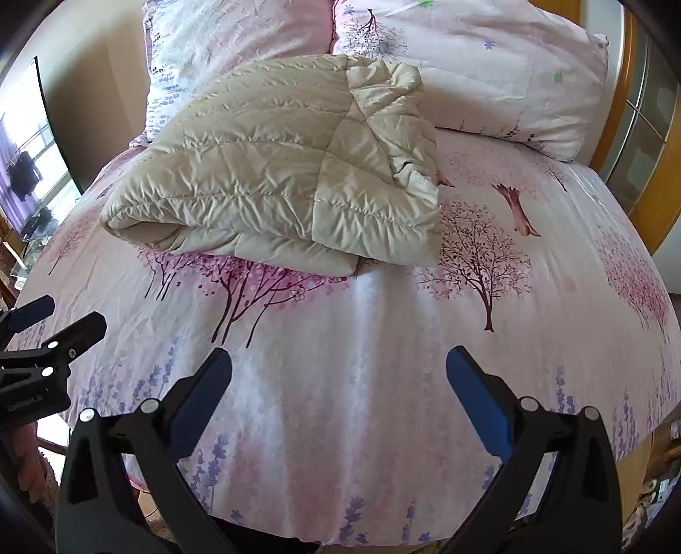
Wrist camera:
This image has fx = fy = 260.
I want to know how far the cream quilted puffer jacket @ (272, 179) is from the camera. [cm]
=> 16.0cm
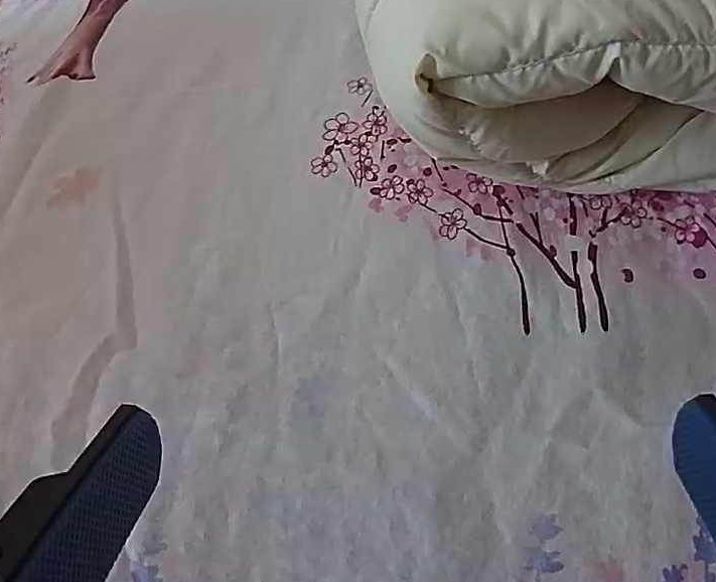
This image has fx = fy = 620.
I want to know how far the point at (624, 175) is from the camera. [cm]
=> 16.8cm
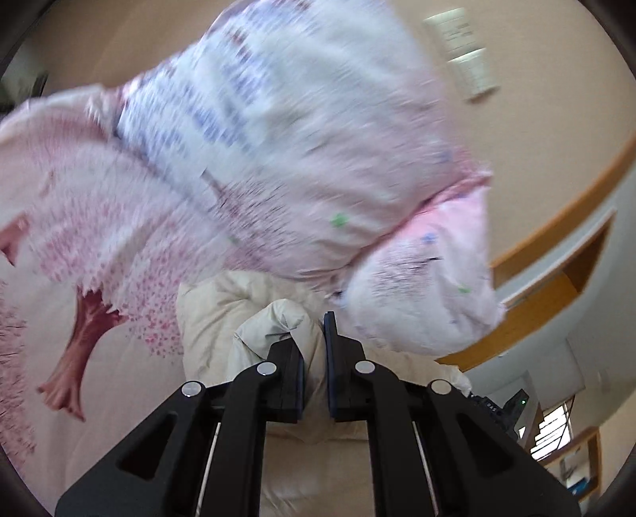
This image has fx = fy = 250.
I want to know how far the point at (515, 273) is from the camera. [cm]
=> 66.0cm
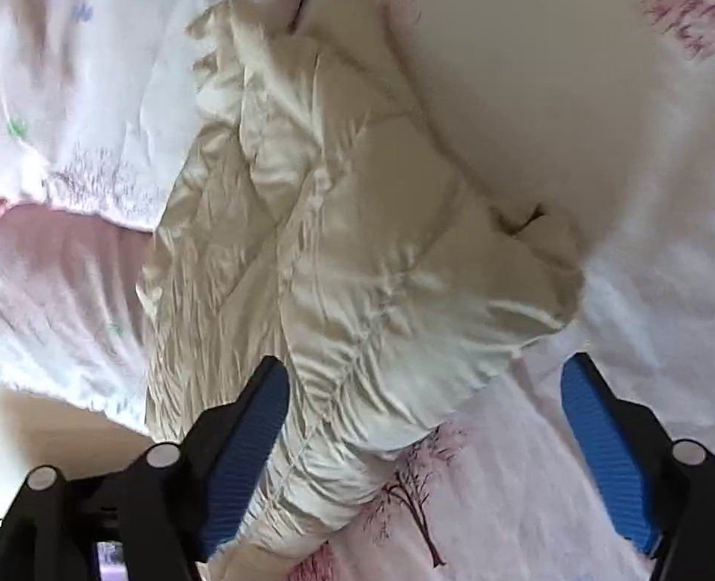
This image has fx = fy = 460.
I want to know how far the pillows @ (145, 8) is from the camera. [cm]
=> 27.2cm
